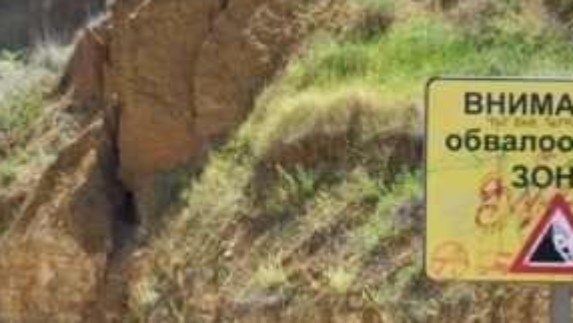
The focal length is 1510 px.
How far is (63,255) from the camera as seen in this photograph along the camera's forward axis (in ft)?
52.4

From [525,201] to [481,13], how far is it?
8.72 metres

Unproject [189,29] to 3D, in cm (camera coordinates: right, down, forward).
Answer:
(-109, -148, 1688)

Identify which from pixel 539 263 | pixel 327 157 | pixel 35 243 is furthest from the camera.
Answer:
pixel 35 243

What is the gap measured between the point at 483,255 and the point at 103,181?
1037 centimetres

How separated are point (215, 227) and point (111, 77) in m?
3.70

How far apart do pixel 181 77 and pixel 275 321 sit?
15.5 ft

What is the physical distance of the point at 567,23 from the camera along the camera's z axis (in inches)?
563

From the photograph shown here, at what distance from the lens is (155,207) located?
15.8 meters

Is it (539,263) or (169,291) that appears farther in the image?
(169,291)

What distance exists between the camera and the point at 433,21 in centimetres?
1513

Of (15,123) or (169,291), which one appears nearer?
(169,291)

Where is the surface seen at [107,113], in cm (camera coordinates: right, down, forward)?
(-204, -55, 1714)

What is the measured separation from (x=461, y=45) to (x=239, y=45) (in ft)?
9.47

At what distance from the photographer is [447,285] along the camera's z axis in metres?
11.3

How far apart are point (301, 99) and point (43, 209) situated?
3.67m

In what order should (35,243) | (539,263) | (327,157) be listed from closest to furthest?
(539,263) → (327,157) → (35,243)

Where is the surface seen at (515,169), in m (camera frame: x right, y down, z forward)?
(0.96, 0.03, 6.36)

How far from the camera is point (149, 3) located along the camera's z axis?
56.2ft

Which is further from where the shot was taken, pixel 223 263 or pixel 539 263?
pixel 223 263

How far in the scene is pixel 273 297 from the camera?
1271 cm

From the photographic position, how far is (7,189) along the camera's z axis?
688 inches

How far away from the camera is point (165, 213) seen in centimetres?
1558
